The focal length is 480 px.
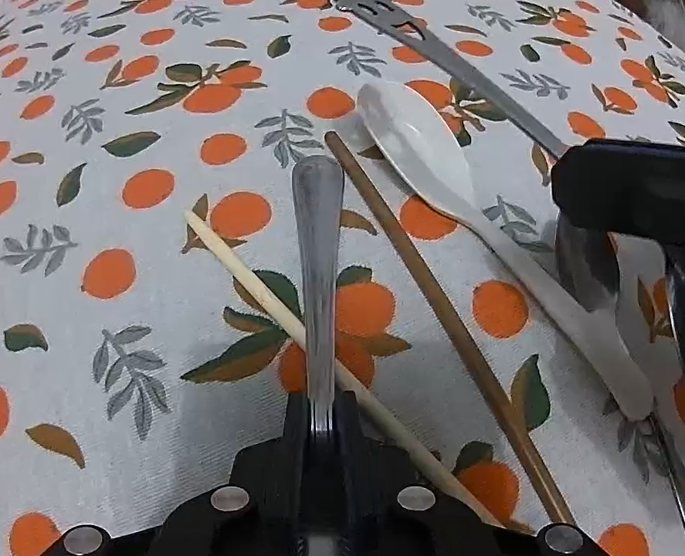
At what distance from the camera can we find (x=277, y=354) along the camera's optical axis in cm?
13.9

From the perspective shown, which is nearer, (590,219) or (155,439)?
(590,219)

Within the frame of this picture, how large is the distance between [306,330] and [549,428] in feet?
0.258

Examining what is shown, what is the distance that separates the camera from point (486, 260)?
16.0cm

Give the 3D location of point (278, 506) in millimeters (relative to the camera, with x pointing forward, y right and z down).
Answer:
(79, -11, 41)

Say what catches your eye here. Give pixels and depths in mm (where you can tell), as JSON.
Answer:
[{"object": "pale chopstick", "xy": [262, 296], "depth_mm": 149}, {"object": "metal fork", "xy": [316, 258]}, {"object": "white ceramic spoon", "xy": [424, 157], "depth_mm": 172}, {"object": "dark chopstick", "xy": [439, 304], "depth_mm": 150}]

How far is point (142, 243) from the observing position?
16.0 centimetres

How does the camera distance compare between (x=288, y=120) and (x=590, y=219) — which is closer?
(x=590, y=219)

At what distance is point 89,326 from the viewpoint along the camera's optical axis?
14.2 centimetres

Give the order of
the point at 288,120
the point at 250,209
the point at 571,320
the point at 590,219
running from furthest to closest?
the point at 288,120, the point at 250,209, the point at 571,320, the point at 590,219

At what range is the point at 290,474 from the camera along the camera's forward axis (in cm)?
8.7

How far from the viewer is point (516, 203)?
175 millimetres

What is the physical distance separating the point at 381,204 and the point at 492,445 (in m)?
0.092

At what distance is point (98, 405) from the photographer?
0.128m

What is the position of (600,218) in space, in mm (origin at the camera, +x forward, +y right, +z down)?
(92, 56, -13)

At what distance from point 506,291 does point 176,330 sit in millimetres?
109

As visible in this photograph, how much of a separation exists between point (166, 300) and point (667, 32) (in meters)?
1.733

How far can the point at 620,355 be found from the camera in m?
0.137
